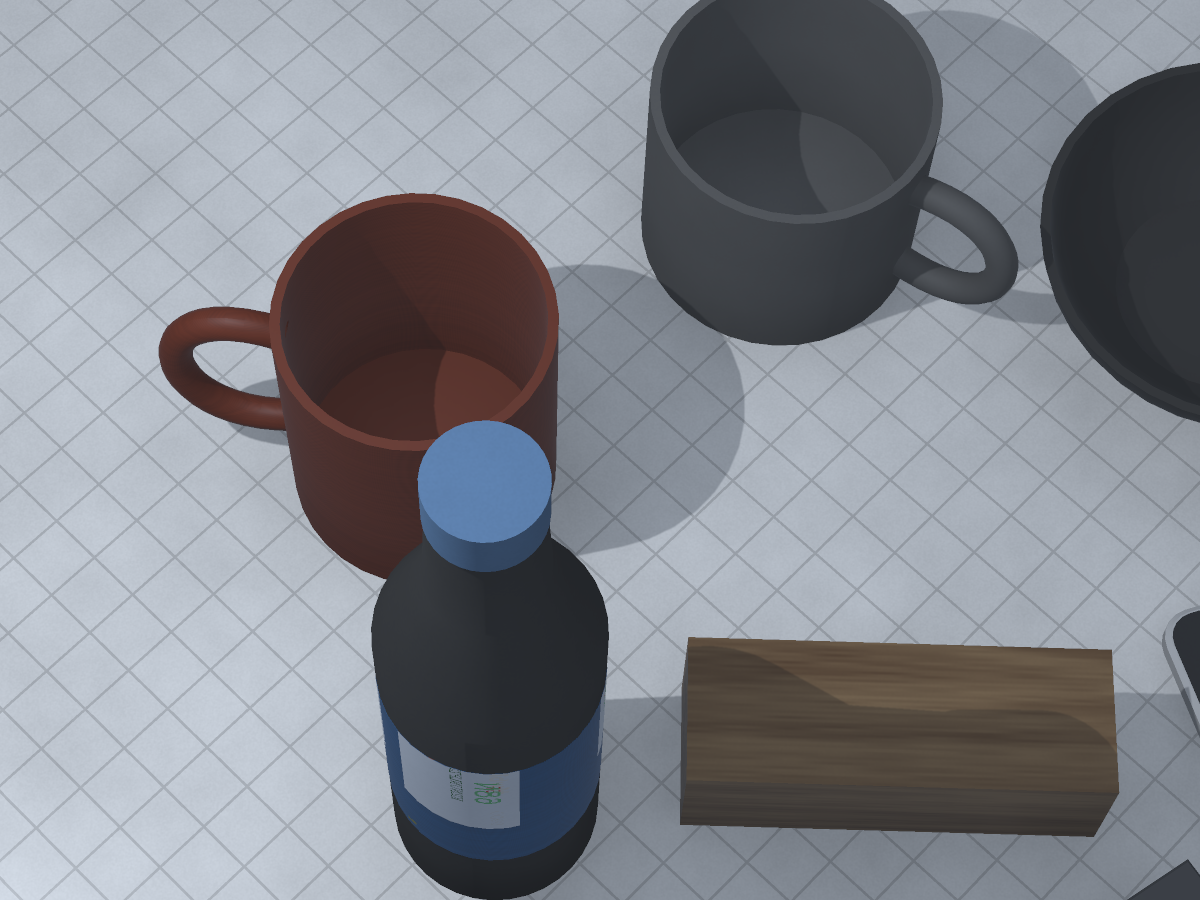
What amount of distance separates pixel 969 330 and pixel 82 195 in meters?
0.288

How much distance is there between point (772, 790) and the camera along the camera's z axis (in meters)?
0.840

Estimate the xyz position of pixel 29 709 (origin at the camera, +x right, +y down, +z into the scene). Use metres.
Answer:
(-0.170, 0.077, 0.882)

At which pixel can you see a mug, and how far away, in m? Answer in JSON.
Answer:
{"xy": [387, 359], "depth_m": 0.928}

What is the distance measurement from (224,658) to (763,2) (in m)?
0.259

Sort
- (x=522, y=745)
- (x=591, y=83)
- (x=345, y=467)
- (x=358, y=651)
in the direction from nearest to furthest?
(x=522, y=745) < (x=345, y=467) < (x=358, y=651) < (x=591, y=83)

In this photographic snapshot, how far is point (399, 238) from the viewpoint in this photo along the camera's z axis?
34.01 inches

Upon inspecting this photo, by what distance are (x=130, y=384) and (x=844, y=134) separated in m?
0.244

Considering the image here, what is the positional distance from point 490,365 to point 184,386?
0.335ft

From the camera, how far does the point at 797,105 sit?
96.6 centimetres

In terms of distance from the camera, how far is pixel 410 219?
2.803 feet

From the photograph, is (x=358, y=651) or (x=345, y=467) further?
(x=358, y=651)

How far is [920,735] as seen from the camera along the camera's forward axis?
84.1 cm

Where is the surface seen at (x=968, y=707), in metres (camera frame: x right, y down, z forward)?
(0.105, 0.073, 0.844)

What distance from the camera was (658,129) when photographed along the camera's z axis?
34.58 inches

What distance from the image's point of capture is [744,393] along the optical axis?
0.930 m

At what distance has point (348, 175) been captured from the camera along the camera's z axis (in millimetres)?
960

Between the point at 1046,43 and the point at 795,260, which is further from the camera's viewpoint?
the point at 1046,43
